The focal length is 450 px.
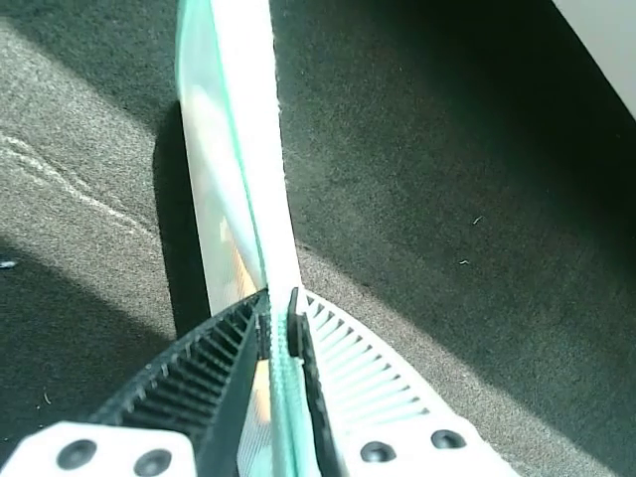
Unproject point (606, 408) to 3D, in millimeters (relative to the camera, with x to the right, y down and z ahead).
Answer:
(271, 161, 422)

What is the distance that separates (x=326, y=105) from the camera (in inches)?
11.87

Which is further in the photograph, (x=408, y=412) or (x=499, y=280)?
(x=499, y=280)

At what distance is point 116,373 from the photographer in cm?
25.9

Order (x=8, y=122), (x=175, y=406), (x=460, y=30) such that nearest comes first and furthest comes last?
1. (x=175, y=406)
2. (x=8, y=122)
3. (x=460, y=30)

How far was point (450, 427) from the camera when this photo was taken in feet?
0.262

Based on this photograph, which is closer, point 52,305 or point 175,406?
point 175,406

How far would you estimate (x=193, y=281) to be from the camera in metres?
0.272

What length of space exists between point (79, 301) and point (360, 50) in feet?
0.779

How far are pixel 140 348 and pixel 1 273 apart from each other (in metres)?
0.082

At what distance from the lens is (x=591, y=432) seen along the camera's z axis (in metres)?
0.416

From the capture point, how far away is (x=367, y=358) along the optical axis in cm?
10.6

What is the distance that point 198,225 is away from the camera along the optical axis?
10.59 inches

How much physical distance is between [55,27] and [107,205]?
0.097 meters

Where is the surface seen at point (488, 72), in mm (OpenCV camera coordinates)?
(132, -129, 352)

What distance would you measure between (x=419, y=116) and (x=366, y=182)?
0.066m

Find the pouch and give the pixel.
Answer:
(234,150)

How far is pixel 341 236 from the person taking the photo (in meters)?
0.311
